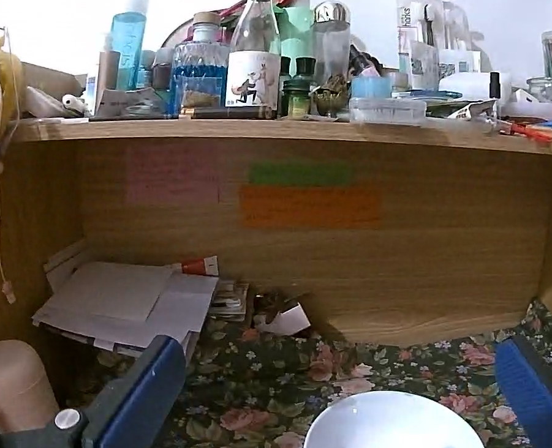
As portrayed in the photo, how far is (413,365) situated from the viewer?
0.533 metres

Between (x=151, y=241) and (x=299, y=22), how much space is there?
374 mm

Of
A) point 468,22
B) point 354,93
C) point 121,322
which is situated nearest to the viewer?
point 354,93

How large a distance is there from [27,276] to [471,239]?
0.647m

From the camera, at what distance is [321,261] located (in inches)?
22.07

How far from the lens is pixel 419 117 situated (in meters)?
0.288

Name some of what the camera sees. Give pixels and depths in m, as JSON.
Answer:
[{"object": "wooden shelf", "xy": [329, 137], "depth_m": 0.309}]

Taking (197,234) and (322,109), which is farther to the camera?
(197,234)

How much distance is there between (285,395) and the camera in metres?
0.463

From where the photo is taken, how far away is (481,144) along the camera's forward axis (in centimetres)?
30.2

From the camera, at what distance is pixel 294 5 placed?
419 mm

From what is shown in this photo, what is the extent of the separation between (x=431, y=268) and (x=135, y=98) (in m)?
0.488

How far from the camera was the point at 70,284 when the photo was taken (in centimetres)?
45.5

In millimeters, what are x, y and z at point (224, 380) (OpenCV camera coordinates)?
(-72, 200, 453)

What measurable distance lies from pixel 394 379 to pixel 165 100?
1.559 ft

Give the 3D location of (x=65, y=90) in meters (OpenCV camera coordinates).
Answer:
(-0.312, -0.189, 0.458)

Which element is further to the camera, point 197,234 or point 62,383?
point 197,234

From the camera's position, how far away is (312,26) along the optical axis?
1.315 ft
